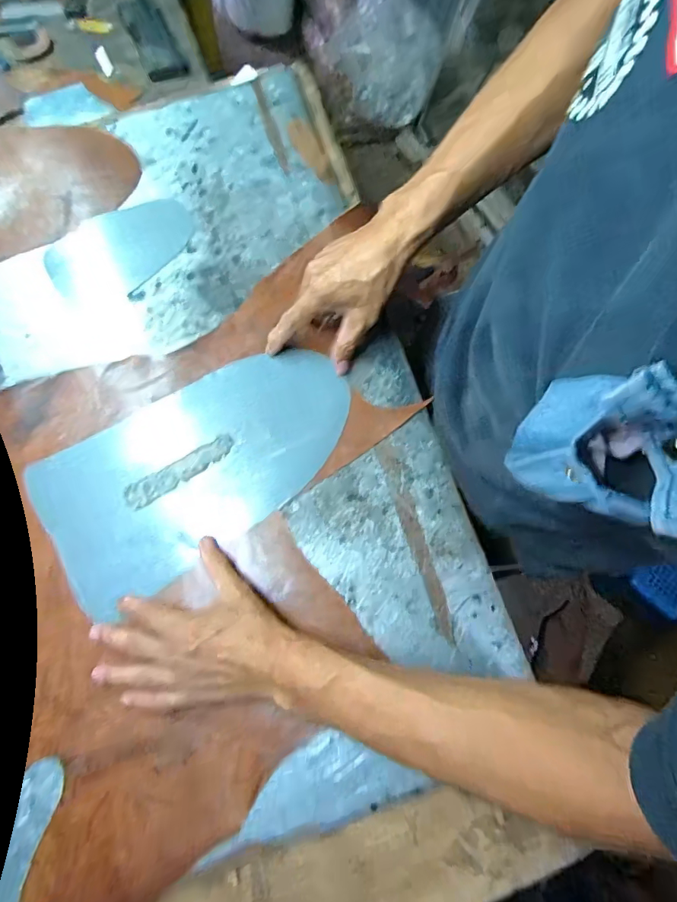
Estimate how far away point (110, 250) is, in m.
0.486
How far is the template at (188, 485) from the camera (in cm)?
42.4
